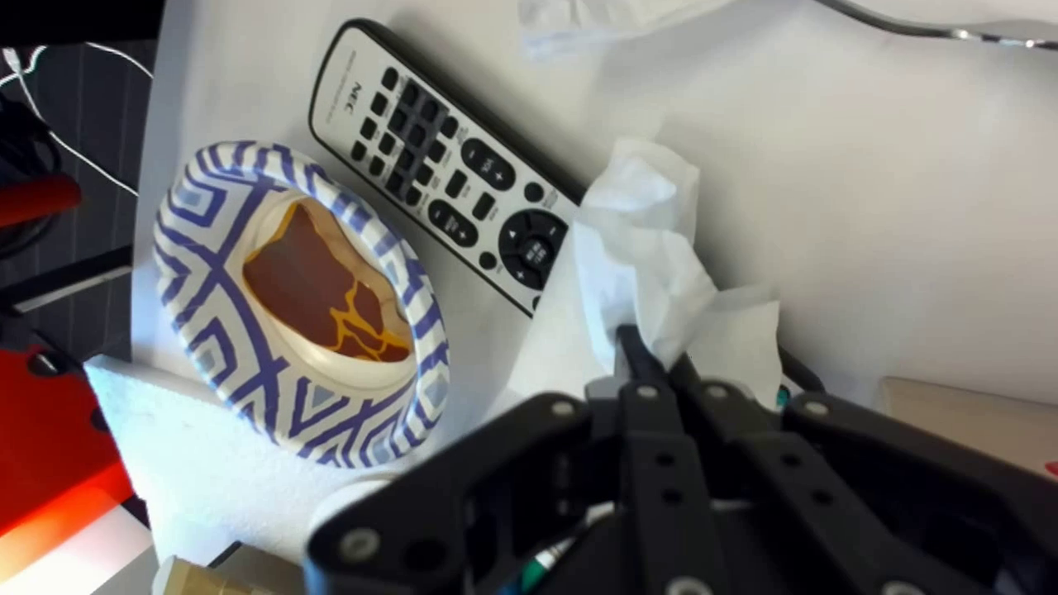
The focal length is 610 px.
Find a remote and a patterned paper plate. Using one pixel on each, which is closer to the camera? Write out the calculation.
Remote: pixel (398, 122), depth ≈ 20.5 cm
Patterned paper plate: pixel (347, 410), depth ≈ 28.4 cm
Comparison: 20.5 < 28.4
Closer to the camera: remote
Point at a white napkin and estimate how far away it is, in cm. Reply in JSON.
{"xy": [630, 278], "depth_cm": 15.9}
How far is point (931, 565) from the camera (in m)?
0.074
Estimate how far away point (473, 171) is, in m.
0.201
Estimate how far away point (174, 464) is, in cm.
38.5
